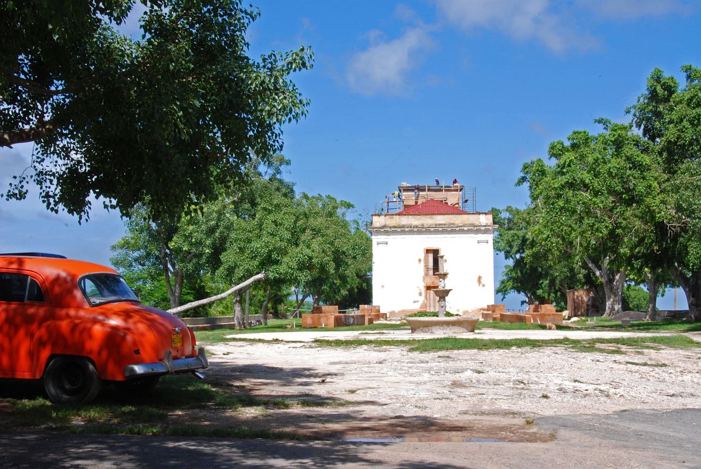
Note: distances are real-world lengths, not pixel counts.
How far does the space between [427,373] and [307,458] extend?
6.89 meters

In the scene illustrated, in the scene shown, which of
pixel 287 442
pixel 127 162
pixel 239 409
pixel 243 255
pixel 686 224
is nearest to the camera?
pixel 287 442

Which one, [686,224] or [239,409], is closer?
[239,409]

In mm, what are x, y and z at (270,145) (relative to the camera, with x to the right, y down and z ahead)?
(-1284, -1440, 11180)

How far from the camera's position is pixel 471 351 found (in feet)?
53.8

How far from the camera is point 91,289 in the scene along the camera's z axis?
8484mm

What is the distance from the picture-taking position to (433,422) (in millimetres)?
7652

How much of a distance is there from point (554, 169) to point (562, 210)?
35.2 ft

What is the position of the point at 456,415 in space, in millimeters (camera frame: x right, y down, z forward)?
(1244, 2138, 8180)

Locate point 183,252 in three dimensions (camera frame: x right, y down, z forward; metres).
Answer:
(-8.80, 0.94, 36.56)

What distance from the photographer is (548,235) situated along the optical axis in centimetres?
2959

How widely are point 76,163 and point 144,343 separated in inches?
169

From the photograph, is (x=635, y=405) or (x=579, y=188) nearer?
(x=635, y=405)

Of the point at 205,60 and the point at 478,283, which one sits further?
the point at 478,283

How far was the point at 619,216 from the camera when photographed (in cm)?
2689

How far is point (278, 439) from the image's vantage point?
6566 millimetres

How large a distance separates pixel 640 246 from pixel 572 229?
11.4 ft

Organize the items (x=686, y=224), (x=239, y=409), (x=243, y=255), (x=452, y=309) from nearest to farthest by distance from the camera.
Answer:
(x=239, y=409) < (x=686, y=224) < (x=243, y=255) < (x=452, y=309)

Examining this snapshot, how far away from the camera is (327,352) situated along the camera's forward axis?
17.5 metres

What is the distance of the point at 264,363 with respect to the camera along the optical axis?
14492 millimetres

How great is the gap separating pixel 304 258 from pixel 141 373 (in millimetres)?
24161

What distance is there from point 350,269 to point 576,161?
21.0 meters

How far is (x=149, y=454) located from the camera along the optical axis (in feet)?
18.9
